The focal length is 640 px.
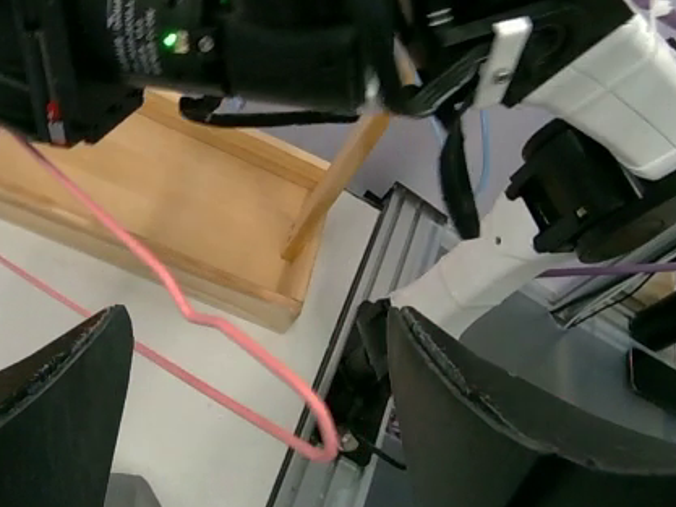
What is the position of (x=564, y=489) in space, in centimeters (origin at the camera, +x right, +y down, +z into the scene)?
(2.0, 2.1, 5.9)

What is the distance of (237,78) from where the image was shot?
0.740 feet

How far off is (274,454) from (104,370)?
1.831 ft

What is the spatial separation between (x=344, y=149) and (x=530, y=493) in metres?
0.60

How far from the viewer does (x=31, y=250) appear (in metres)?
0.65

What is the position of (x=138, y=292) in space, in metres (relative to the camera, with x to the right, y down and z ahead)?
(-0.217, 0.042, 0.678)

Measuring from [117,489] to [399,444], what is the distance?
1.172 ft

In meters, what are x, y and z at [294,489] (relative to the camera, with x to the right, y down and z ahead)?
(-0.045, 0.238, 0.640)

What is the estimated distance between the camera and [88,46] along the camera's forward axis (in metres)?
0.23

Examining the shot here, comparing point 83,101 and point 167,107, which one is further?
point 167,107

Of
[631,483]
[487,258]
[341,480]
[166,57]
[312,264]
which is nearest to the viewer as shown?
[631,483]

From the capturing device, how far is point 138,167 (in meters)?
0.76

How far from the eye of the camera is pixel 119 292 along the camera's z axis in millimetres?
667

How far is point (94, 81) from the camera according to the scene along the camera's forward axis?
0.25 m

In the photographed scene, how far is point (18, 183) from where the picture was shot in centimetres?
67.2

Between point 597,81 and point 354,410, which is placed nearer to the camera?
point 597,81

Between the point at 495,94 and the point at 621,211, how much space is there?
0.671 feet

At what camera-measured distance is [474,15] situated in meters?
0.22

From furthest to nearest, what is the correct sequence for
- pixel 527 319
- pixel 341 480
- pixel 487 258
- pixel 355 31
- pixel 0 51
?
pixel 527 319 → pixel 341 480 → pixel 487 258 → pixel 0 51 → pixel 355 31

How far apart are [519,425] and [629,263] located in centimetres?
83.3

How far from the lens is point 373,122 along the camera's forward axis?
586mm

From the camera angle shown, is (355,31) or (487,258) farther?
(487,258)

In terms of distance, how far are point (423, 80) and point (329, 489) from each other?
1.731 ft
